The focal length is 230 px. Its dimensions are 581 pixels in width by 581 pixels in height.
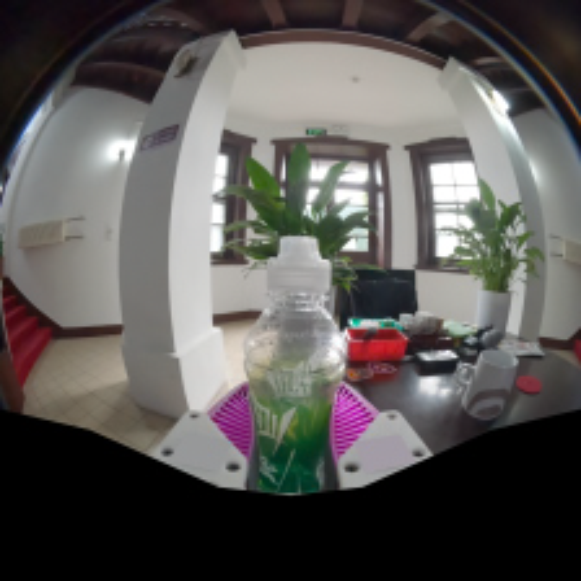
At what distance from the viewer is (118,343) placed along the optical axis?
191.7 centimetres

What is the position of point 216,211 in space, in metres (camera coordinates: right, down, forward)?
(-1.177, -1.216, 3.262)

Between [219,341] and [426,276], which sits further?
[426,276]

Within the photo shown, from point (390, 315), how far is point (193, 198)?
1224 millimetres

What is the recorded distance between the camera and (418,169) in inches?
110.76

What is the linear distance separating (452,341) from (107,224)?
133.73 inches

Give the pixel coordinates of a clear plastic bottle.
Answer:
(296, 364)

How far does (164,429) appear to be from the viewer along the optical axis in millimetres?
924

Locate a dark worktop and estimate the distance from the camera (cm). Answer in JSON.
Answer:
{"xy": [429, 403], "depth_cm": 28.8}

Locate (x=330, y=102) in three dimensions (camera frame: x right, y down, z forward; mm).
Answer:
(548, -2642, 2329)

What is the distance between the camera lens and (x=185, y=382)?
103.3 centimetres

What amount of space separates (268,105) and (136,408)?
379.2 cm

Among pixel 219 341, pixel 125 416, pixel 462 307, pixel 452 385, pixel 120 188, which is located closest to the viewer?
pixel 452 385

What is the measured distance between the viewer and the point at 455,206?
2583mm

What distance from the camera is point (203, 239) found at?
51.91 inches

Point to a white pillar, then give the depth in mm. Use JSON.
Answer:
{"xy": [188, 234], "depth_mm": 1134}

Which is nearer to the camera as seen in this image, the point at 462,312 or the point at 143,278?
the point at 143,278

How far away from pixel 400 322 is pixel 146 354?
1.216 m

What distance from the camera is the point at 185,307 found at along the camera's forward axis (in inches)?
45.54

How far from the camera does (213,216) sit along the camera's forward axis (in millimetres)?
3239
